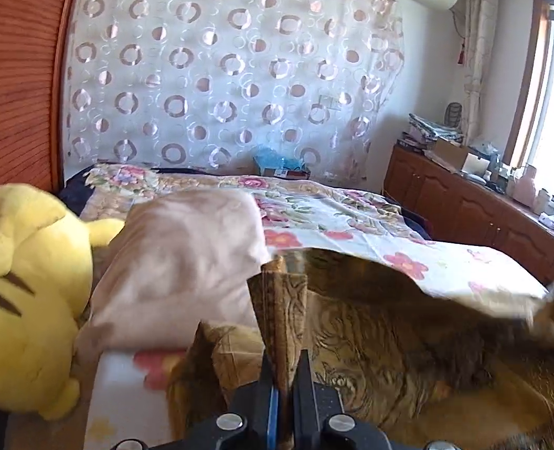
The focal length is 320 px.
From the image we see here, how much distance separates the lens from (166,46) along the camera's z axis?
1.67m

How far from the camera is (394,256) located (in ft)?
1.43

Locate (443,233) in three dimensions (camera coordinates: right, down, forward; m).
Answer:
(0.994, 0.019, 1.771)

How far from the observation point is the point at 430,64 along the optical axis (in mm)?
2049

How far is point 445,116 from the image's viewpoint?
2241 mm

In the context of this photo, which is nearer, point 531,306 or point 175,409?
point 175,409

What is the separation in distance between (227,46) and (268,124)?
1.922 feet

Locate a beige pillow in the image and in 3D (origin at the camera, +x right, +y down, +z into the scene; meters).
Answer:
(184,264), at (-0.082, 0.033, 0.280)

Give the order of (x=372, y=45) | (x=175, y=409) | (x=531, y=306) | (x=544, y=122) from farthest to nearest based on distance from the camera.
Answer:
(x=372, y=45) → (x=544, y=122) → (x=531, y=306) → (x=175, y=409)

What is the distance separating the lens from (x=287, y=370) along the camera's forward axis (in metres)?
0.10

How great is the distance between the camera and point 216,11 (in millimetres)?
1634

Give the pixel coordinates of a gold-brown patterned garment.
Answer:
[426,347]

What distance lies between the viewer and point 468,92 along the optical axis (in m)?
1.86

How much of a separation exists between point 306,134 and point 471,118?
116.9 centimetres

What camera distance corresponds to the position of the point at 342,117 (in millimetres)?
2088

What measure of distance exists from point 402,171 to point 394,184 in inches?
5.18

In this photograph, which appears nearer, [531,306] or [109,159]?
[531,306]

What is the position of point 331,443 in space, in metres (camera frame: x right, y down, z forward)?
(0.013, 0.052, 0.064)

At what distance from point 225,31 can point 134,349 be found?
198.4 centimetres

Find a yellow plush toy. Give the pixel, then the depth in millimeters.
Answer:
[17, 306], 313 millimeters
